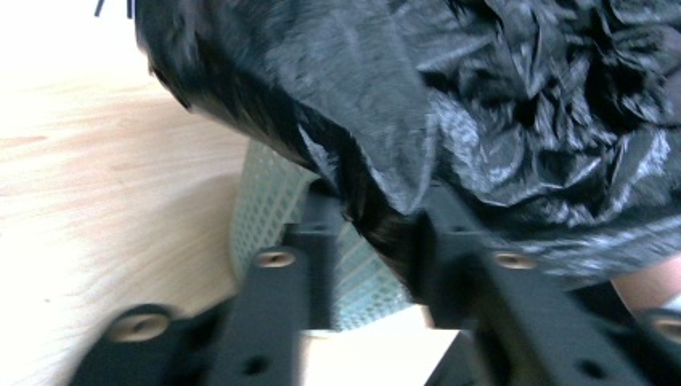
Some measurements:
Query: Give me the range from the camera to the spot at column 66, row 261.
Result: 0.269 m.
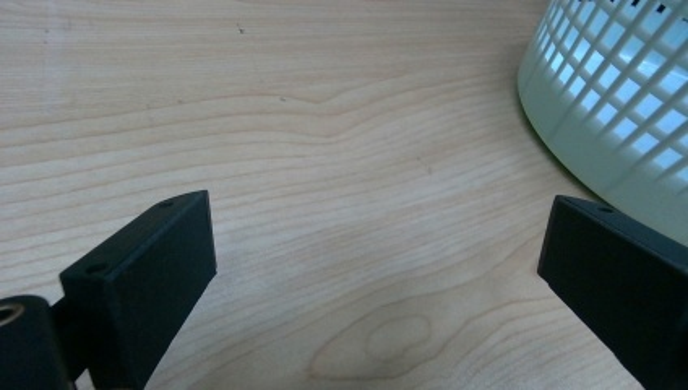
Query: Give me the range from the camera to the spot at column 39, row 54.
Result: 0.173 m.
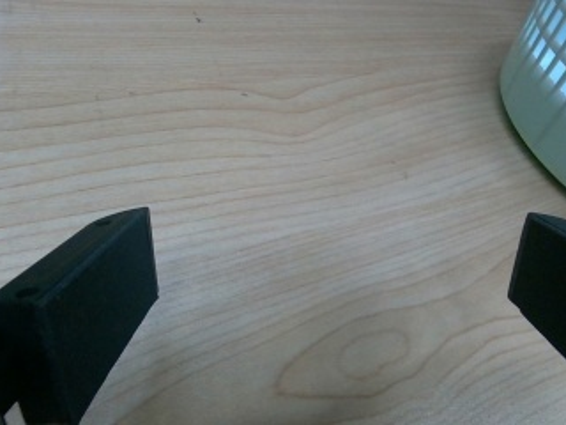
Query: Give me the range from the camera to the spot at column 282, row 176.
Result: 0.154 m.
